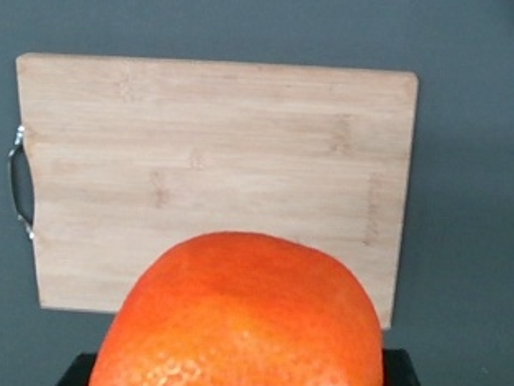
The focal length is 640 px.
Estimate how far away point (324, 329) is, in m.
0.134
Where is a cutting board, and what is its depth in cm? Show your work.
Pixel: (153, 153)
Edges: (32, 180), (404, 199)
Span in pixels = √((404 − 32)² + (199 − 180)²) = 372 px
Actual span ≈ 32.6 cm
Distance = focal length × actual span ÷ span in pixels = 640 × 32.6 ÷ 372 = 56.1 cm
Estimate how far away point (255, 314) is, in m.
0.132
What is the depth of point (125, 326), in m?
0.136
